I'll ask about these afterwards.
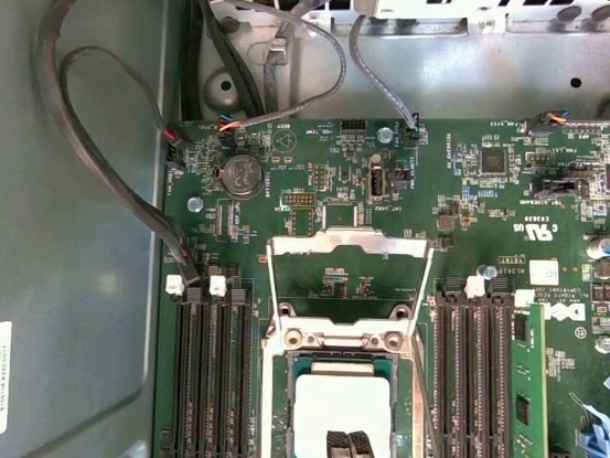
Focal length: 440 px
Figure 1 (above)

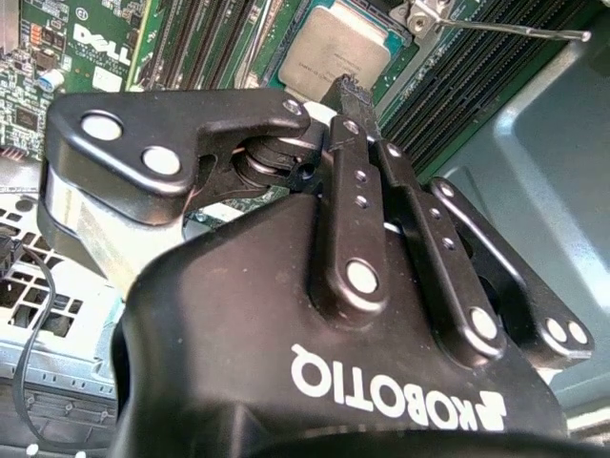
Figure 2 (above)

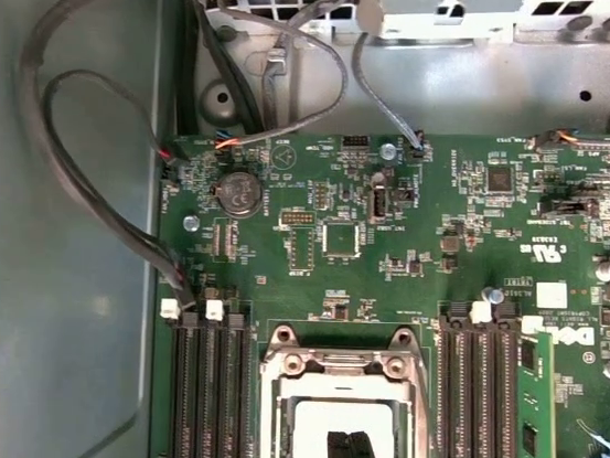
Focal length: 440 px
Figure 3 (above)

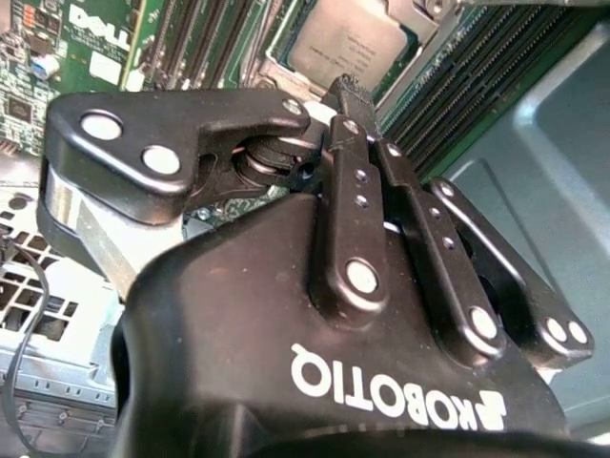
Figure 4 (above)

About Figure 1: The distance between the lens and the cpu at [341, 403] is 7.7 in.
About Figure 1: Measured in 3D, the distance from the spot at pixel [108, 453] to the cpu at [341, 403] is 3.9 in.
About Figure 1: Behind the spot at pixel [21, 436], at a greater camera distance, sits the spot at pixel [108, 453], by 1.9 in.
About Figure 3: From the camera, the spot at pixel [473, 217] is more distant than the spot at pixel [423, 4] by 2.9 in.
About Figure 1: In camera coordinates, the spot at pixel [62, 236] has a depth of 5.5 in.
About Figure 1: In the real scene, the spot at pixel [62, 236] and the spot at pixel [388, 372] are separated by 5.7 in, point to point.
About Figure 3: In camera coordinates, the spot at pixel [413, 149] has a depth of 7.8 in.
